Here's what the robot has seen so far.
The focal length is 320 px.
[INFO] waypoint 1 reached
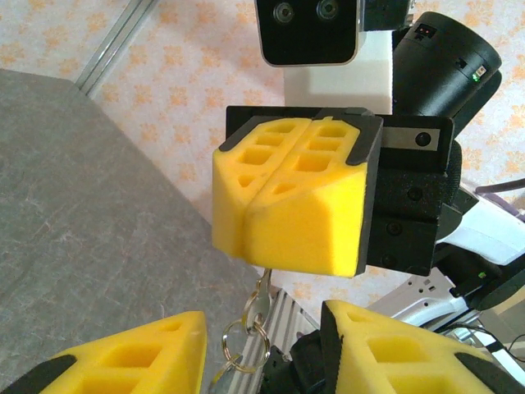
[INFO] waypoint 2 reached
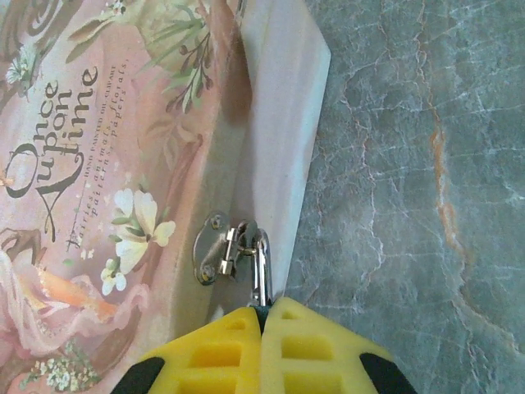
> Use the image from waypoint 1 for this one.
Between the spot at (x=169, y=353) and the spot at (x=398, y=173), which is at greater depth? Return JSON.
{"answer": "spot at (x=398, y=173)"}
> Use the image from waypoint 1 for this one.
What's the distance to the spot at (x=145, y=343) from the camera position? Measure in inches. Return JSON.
{"answer_in": 2.7}
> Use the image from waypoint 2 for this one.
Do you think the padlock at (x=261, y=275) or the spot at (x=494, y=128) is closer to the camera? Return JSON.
{"answer": "padlock at (x=261, y=275)"}
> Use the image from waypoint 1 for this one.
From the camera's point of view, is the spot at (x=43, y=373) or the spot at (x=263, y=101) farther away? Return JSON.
{"answer": "spot at (x=263, y=101)"}
